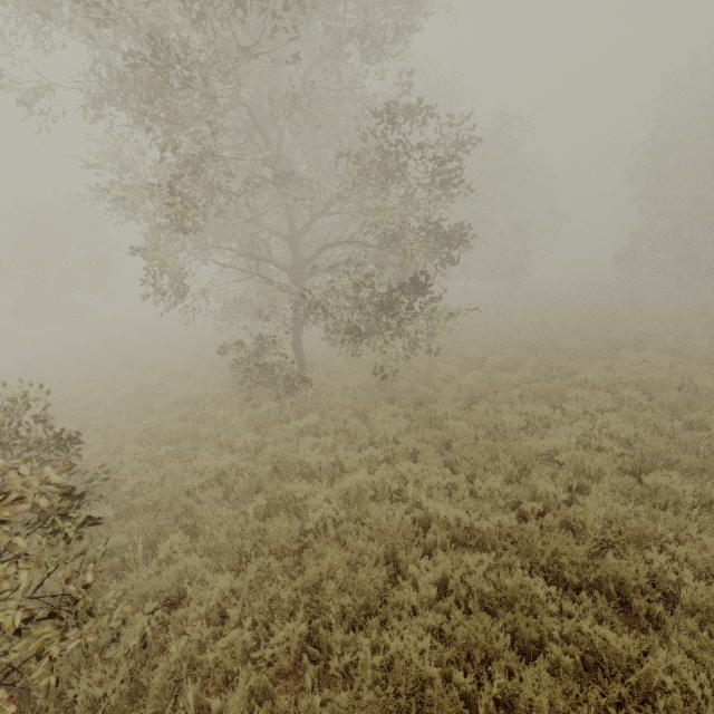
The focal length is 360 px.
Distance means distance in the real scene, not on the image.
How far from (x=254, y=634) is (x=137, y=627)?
1.33 meters

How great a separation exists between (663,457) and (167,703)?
8.57 m

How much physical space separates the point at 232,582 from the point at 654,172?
1337 inches

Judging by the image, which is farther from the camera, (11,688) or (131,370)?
(131,370)

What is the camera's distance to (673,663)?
3518mm

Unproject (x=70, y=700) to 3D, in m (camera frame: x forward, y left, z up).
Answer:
(3.74, 2.99, -3.59)

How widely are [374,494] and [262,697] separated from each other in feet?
11.4

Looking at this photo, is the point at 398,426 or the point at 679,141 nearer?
the point at 398,426

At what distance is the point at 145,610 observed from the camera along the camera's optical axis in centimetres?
434

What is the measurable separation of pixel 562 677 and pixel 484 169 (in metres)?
31.6

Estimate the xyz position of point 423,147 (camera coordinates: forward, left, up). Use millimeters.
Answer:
(8180, -1521, 4793)

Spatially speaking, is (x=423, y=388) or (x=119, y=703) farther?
(x=423, y=388)

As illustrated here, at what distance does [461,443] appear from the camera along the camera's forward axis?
788cm

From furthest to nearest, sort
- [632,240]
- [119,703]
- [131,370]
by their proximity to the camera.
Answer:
[632,240] → [131,370] → [119,703]

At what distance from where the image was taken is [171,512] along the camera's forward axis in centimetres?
641

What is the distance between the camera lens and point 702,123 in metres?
23.7

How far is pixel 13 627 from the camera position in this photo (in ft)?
12.0

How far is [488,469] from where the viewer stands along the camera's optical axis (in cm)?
723

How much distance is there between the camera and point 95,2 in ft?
19.3

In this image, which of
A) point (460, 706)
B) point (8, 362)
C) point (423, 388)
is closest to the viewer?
point (460, 706)

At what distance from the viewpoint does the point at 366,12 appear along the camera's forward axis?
947 centimetres
